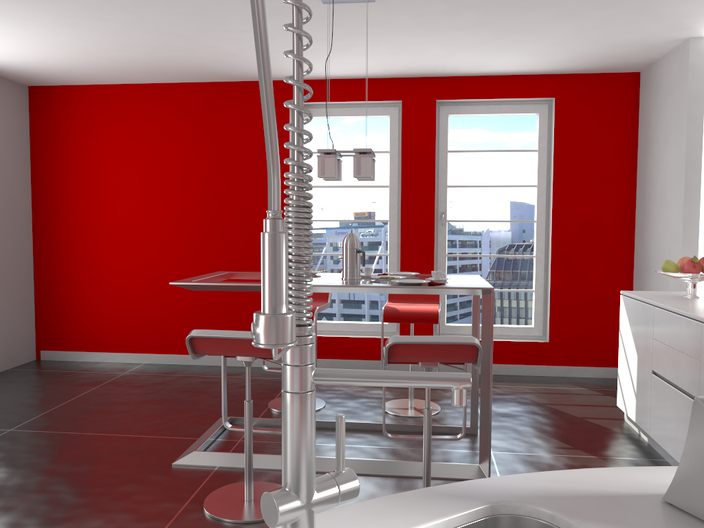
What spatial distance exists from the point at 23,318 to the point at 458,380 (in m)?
5.94

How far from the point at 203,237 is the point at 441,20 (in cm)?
293

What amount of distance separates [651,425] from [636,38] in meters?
2.58

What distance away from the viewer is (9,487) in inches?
119

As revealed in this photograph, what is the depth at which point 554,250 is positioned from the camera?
5.27 m

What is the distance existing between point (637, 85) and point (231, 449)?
4.32 meters

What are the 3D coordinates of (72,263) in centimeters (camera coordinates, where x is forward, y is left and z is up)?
(578, 265, 0)

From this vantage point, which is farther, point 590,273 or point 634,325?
point 590,273

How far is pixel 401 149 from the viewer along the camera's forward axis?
549 cm

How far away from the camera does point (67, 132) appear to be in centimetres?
571

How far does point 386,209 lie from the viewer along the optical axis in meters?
5.53

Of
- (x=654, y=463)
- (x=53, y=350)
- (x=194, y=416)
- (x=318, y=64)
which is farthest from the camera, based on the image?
(x=53, y=350)

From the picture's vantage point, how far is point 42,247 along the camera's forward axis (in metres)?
5.81

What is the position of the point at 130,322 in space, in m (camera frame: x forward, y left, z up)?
(5.75, 2.09, -0.55)

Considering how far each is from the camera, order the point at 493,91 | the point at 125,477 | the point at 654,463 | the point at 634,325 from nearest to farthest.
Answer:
the point at 125,477
the point at 654,463
the point at 634,325
the point at 493,91

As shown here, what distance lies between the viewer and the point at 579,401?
15.0 ft

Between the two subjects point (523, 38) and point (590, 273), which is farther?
point (590, 273)

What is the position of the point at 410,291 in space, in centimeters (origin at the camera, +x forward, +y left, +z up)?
(316, -30, -14)

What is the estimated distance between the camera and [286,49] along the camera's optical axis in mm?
4503

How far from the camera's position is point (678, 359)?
3.15 metres

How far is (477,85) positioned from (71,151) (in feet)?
12.4

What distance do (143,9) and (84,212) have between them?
264cm
